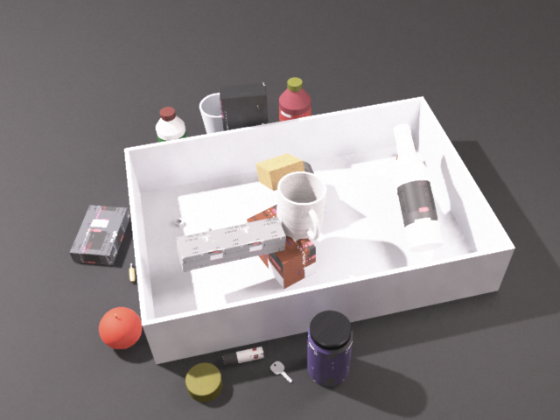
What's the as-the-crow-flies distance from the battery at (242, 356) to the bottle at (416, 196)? roughly 40.3 cm
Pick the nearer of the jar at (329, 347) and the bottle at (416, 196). The jar is nearer.
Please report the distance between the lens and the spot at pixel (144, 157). About 123.6 cm from the camera.
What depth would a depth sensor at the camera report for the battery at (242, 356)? Close to 103.4 cm.
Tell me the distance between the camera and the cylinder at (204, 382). Close to 99.7 cm.
